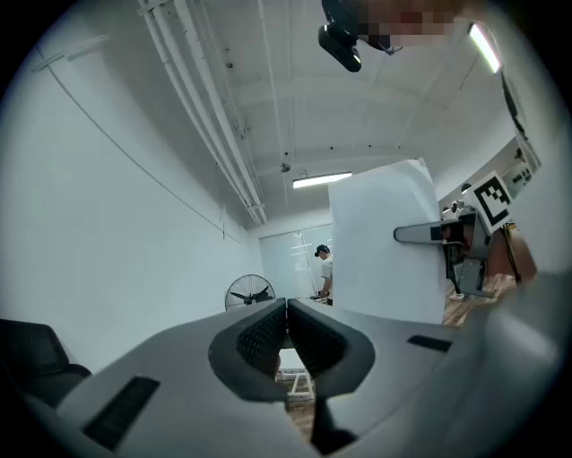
### camera to point (x=373, y=144) distance pls
About 2.87m

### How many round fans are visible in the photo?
One fan

### How far back from the lens is point (x=379, y=142)?
About 2.79m

### How much farther off is point (x=230, y=254) than the sheet at (x=384, y=241)?
About 1.99m

### Estimate the camera's range to point (x=338, y=177).
About 2.46m

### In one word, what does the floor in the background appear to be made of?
Wood

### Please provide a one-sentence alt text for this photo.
A wide-angle view past gripper fingers shows a white-walled room in which another gripper holds a white sheet and a person in a dark cap stands in the background.

